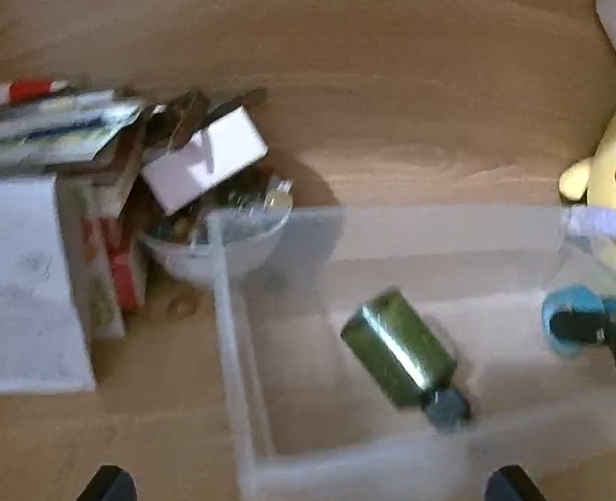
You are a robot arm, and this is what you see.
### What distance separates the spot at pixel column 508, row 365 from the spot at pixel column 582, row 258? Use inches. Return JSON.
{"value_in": 4.0}

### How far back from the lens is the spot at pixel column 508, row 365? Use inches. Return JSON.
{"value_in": 10.8}

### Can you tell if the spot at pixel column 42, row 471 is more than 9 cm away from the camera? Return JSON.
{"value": true}

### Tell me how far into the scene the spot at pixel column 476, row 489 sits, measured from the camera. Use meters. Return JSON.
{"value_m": 0.188}

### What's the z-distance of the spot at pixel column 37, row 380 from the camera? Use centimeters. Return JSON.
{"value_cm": 23.8}

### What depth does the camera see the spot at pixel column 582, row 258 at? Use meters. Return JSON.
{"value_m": 0.298}

